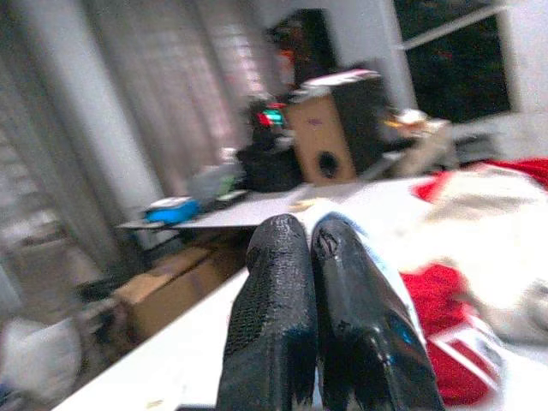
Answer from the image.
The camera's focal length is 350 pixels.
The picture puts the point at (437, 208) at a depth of 25.5 in.
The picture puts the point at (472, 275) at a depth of 17.9 in.
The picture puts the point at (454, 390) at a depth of 13.4 in.
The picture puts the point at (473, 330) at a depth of 14.4 in.
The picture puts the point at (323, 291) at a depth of 2.7 in.
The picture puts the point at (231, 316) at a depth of 2.6 in.
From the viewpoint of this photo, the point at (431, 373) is 2.4 in away.
